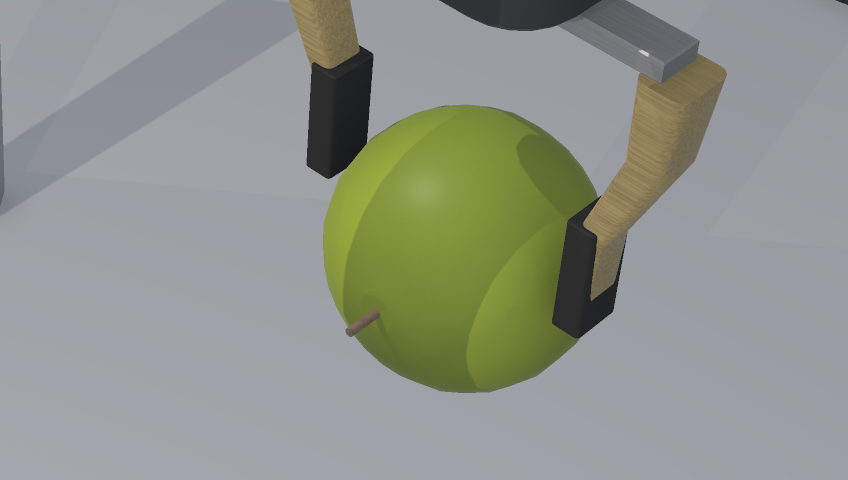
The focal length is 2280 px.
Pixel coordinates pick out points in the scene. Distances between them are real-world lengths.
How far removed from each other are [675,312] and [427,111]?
5.239ft

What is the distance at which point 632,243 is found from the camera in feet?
7.336

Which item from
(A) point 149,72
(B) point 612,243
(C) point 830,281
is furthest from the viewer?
(A) point 149,72

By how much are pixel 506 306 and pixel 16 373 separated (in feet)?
4.946

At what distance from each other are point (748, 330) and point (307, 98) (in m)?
0.532

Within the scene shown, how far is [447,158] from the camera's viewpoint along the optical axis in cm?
56.5

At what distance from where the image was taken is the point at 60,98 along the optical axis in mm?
2326

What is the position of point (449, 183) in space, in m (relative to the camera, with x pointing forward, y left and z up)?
(0.561, -0.006, 0.014)

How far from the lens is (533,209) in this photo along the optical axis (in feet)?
1.844

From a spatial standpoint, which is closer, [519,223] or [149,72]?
[519,223]

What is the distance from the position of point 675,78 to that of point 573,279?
6.8cm

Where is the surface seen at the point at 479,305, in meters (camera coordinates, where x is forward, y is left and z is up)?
(0.560, -0.014, -0.016)

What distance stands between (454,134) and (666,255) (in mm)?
1673

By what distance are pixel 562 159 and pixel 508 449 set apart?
1.440 meters

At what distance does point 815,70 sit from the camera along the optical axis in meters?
2.493

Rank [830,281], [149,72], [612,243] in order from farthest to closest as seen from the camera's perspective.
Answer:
[149,72] > [830,281] > [612,243]

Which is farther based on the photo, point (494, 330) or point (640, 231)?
point (640, 231)

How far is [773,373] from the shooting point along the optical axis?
211.1cm

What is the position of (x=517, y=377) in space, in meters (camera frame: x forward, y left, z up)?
(0.582, -0.024, -0.035)

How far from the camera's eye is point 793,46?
2525mm

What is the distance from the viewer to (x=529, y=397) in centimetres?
205.5

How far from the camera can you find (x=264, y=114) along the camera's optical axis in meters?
2.338

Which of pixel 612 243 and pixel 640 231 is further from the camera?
pixel 640 231
